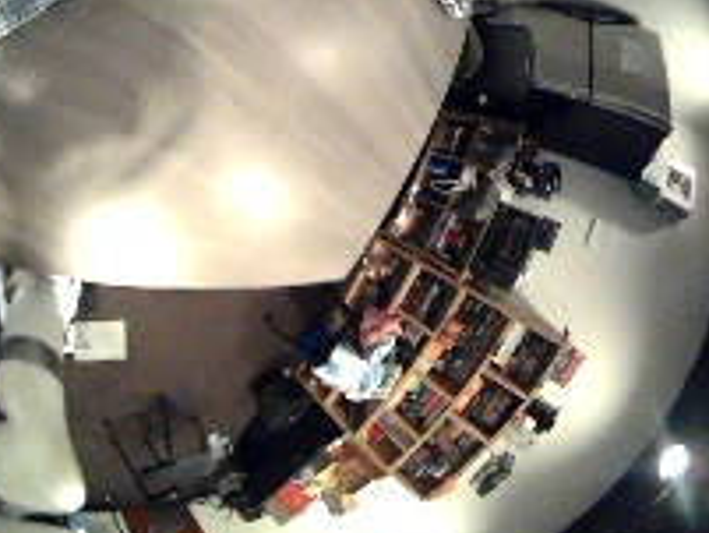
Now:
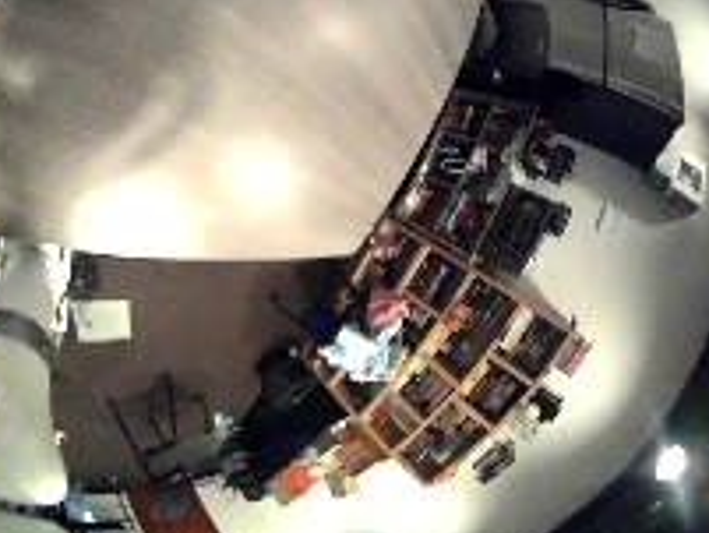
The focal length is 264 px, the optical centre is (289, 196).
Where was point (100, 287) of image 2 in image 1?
[98, 309]
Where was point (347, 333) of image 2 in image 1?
[341, 353]
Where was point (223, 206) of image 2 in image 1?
[221, 240]
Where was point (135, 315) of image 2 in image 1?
[132, 337]
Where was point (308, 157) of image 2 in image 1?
[299, 193]
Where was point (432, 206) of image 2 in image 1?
[422, 226]
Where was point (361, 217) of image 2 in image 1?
[349, 244]
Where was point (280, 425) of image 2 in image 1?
[276, 444]
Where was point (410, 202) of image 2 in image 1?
[401, 223]
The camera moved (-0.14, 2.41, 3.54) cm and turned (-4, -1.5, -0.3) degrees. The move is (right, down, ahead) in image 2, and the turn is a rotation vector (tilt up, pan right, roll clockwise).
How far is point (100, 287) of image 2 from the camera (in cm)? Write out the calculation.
Same point in image 1: (98, 309)
Lens distortion: too large to triangulate
Estimated depth ≈ 103.6 cm
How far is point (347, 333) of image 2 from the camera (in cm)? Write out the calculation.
Same point in image 1: (341, 353)
Lens distortion: too large to triangulate
Estimated depth ≈ 117.2 cm
